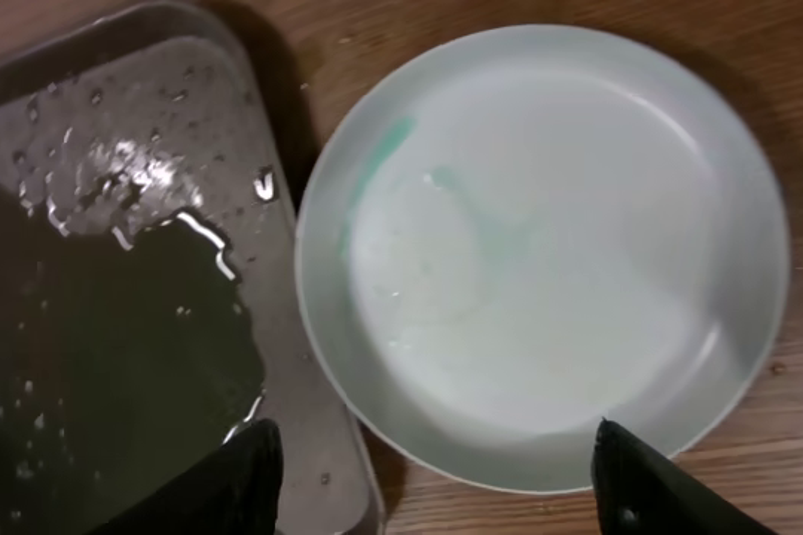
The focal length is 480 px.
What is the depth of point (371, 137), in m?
0.198
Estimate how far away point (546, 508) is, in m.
0.237
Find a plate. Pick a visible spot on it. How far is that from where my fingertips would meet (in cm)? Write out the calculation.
Where the fingertips would meet: at (436, 442), depth ~ 9.5 cm
Plate: at (561, 268), depth ~ 20.9 cm
Ahead = object depth - fingertip depth = 20.9 - 9.5 = 11.4 cm
Right of the fingertips ~ 5.4 cm
Down from the fingertips ~ -3.4 cm
Distance = sqrt(ahead**2 + right**2 + down**2) = sqrt(11.4**2 + 5.4**2 + (-3.4)**2) = 13.1 cm
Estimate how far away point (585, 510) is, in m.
0.233
